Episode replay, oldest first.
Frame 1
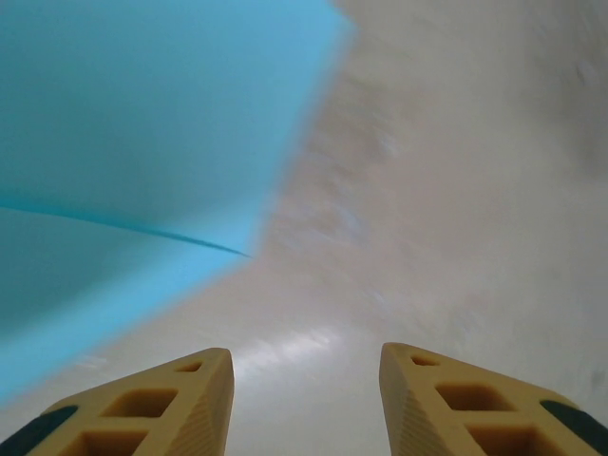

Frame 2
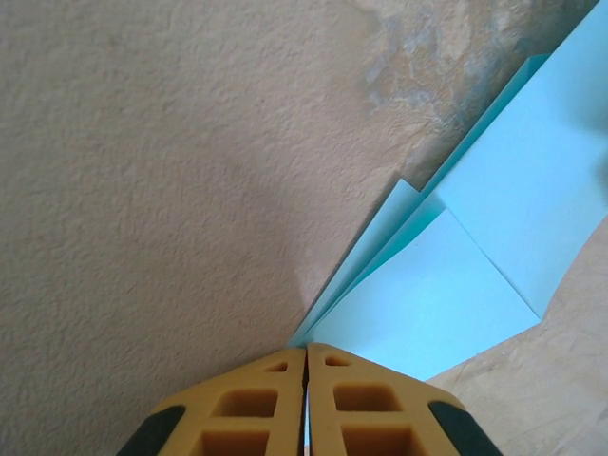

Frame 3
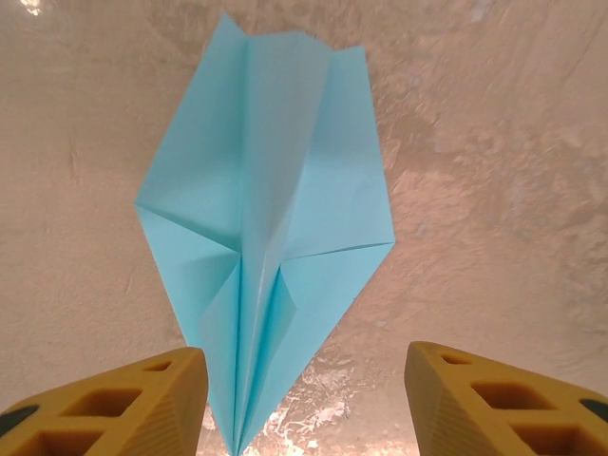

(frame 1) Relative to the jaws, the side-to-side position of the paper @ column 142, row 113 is 0.056 m to the left.
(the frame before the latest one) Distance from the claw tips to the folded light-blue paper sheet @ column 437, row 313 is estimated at 0.044 m.
